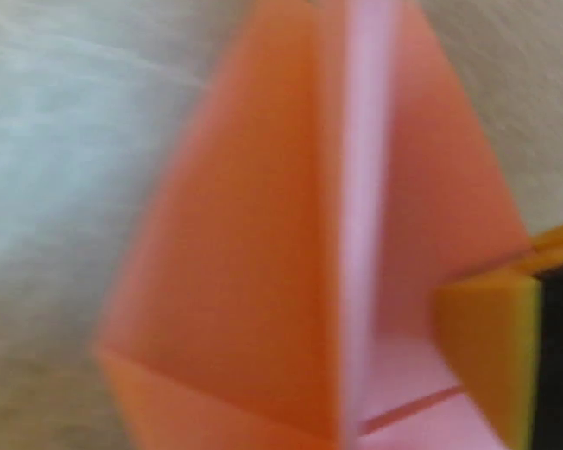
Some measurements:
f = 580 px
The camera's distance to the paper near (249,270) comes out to 0.123m.
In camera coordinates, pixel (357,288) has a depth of 0.129m.
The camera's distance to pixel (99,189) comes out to 0.113m.
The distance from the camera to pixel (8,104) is 0.107m.
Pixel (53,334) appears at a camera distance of 0.103m.
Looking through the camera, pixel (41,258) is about 0.105m away.
